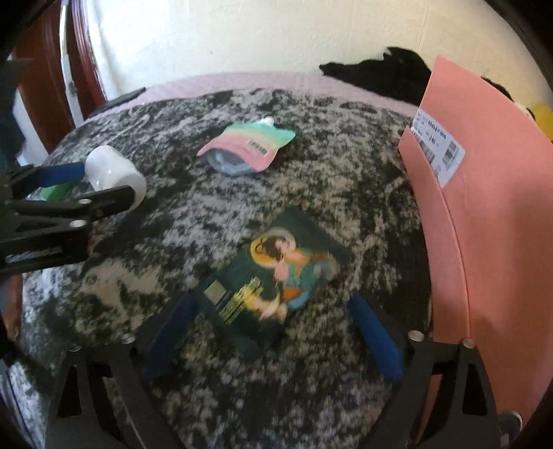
**Is it the case that the surface at [377, 298] is closer to the camera than the surface at [274, 106]?**
yes

**How much farther from the camera is the surface at [241, 124] than the surface at [294, 341], in cm?**
9.1 centimetres

**What's the distance from my viewpoint to the surface at [219, 277], in cm?**
11.3 centimetres

**Estimate the real-world distance between the surface at [436, 192] and the surface at [364, 313]. (Unit: cm)**
11.3 centimetres

